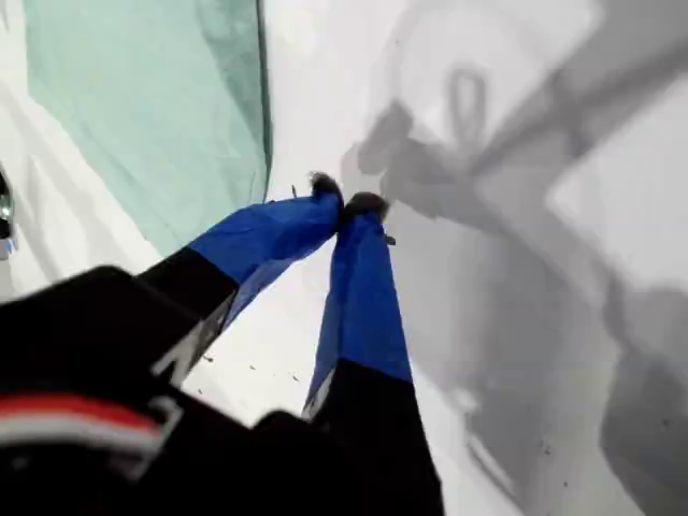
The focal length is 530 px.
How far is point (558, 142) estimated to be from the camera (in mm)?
127

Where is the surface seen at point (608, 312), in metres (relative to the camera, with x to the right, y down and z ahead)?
(0.067, 0.014, 0.132)

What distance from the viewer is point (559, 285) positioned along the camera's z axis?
139 mm

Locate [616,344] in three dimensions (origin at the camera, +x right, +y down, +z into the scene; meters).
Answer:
(0.069, 0.022, 0.134)

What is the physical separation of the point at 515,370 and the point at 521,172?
60 mm

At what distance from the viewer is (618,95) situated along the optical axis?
0.11 meters

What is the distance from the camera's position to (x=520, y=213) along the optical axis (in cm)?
14.0

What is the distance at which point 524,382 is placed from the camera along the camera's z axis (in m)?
0.16

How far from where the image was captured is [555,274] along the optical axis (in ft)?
0.46

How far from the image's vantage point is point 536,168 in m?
0.13

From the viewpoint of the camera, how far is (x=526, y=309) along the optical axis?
14.8 cm
